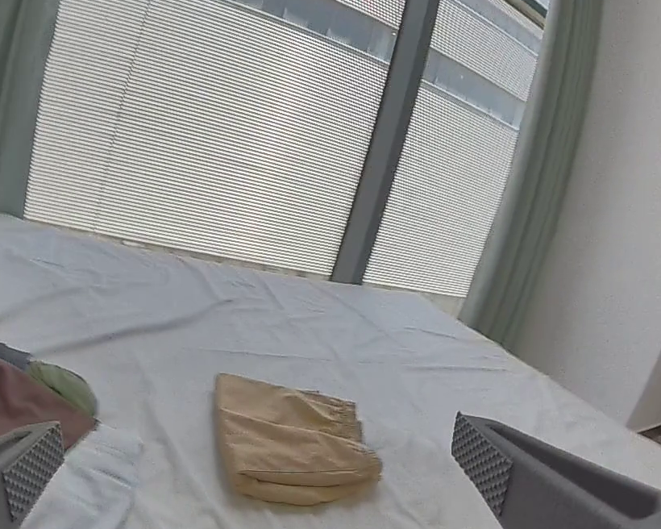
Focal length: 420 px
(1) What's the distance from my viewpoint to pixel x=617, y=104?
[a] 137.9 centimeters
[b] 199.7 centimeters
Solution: [b]
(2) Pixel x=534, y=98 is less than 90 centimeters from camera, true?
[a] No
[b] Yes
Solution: [a]
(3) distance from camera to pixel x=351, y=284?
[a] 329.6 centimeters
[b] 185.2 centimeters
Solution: [b]
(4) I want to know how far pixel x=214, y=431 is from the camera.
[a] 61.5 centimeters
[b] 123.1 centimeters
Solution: [a]
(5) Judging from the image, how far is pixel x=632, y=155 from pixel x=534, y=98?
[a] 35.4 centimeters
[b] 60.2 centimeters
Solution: [b]
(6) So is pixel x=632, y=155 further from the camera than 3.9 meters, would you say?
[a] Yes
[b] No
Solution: [b]
